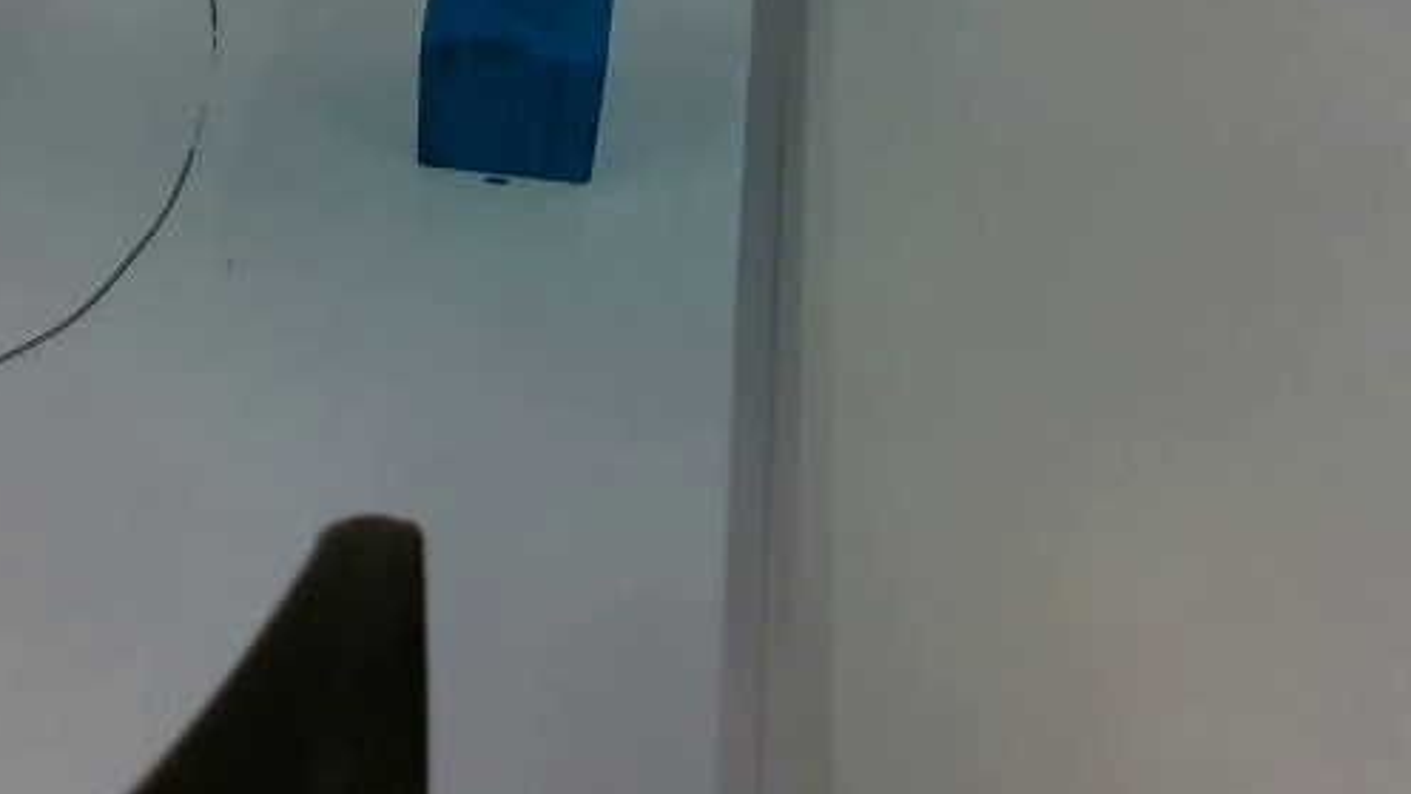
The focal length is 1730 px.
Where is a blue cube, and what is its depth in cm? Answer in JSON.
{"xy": [519, 46], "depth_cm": 44.4}
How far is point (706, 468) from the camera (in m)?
0.42
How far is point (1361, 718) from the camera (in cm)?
38.7
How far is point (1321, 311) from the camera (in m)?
0.46
